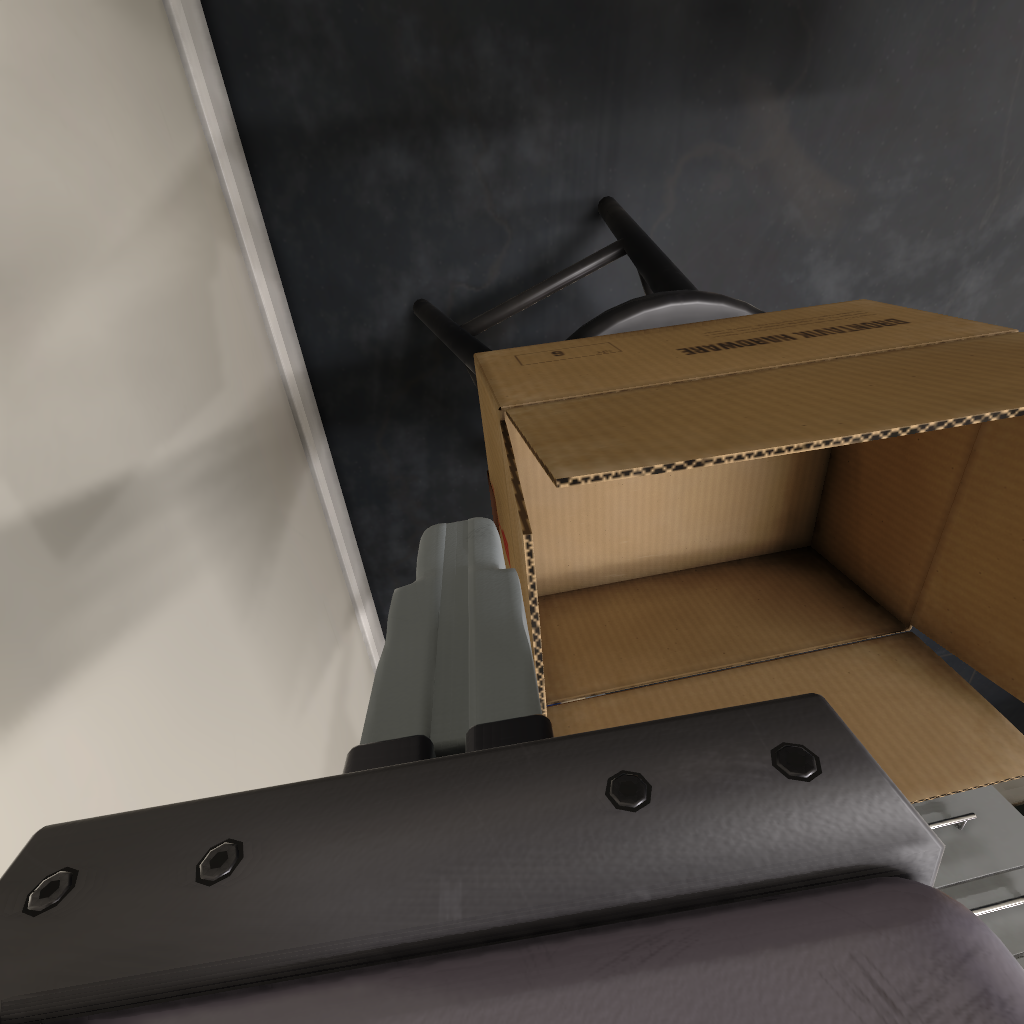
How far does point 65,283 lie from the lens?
32.0 centimetres

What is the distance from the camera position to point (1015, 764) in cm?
35.6

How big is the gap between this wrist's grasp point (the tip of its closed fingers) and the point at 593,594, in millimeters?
397

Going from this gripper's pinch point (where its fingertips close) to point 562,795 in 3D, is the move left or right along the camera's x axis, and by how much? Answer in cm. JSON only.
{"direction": "right", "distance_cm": 1.8}

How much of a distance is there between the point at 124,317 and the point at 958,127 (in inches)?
44.62

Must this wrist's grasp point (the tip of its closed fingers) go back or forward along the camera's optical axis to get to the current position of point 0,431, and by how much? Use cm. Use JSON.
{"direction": "forward", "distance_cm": 10.2}

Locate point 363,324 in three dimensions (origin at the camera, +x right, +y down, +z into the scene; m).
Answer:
(-0.222, -0.281, 0.812)

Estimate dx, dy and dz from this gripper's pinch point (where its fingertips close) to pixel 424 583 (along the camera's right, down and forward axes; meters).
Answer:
(-0.006, 0.001, -0.035)

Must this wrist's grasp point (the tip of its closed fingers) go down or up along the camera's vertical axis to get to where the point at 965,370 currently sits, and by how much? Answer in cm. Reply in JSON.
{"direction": "up", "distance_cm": 8.3}

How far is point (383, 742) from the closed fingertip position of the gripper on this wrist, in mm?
77

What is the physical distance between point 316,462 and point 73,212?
0.481 metres

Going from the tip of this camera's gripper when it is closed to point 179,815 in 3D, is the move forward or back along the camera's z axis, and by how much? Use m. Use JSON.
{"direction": "back", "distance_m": 0.090}

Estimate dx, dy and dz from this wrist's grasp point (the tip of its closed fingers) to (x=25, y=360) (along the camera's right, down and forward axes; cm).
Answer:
(-23.7, -9.2, 12.6)

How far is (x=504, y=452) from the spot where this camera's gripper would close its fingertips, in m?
0.138

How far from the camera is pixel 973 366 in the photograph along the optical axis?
268 mm

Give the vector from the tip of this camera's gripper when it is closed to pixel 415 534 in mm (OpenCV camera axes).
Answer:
(-166, 27, 849)

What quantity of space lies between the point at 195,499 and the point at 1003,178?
1.242m

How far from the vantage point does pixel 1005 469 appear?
14.04 inches

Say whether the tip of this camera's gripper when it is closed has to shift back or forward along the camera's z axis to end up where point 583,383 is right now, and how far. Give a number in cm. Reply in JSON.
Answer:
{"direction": "forward", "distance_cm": 17.1}

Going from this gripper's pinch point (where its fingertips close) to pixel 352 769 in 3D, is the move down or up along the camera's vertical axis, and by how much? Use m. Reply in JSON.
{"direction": "down", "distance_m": 0.021}
